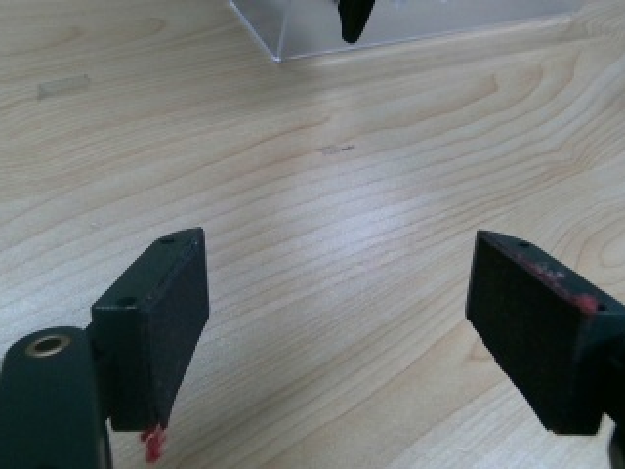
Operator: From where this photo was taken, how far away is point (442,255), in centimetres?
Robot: ~18.9 centimetres
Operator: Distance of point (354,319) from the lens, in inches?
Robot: ~6.4 inches
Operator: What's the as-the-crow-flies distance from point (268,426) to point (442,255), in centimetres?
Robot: ~10.4 centimetres
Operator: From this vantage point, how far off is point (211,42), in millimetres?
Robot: ~228 millimetres
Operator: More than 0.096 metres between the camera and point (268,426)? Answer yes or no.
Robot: Yes
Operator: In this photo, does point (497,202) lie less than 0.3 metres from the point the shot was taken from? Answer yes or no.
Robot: Yes
